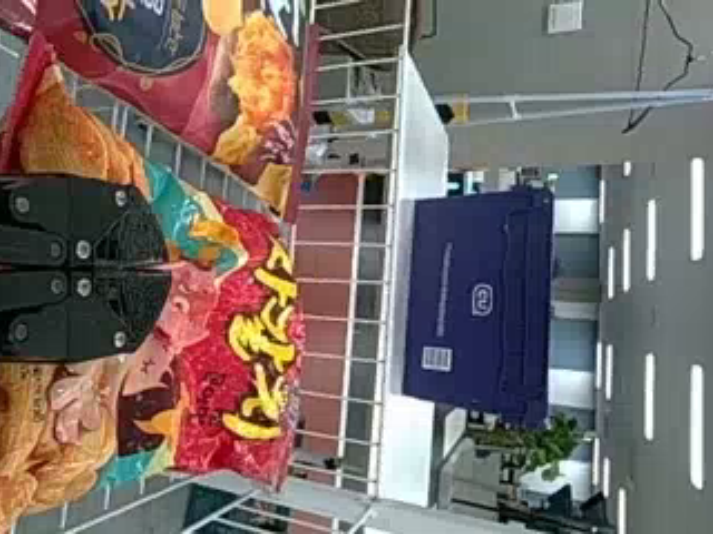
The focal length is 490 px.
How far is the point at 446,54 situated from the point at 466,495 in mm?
6285

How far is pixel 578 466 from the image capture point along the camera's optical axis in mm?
8647

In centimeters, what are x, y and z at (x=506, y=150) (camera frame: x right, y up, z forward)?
(74.4, 58.2, 244.2)

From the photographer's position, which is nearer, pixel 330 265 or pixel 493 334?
pixel 493 334

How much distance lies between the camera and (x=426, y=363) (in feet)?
3.81

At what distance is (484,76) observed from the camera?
80.53 inches

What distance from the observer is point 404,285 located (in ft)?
3.90

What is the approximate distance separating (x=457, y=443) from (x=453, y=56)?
6.17 meters

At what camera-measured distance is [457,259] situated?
3.855 ft

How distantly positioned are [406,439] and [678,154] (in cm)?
196.5

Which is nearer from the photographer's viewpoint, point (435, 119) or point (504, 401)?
point (504, 401)

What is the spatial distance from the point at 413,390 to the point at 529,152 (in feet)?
5.63

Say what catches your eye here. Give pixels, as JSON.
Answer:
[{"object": "red bag", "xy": [235, 334]}]

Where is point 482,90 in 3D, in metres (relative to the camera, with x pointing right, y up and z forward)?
(0.523, 0.741, 2.044)

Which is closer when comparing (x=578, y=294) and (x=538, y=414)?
(x=538, y=414)

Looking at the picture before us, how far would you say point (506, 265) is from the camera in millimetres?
1122

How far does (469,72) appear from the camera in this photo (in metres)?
2.08

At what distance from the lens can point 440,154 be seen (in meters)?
1.50
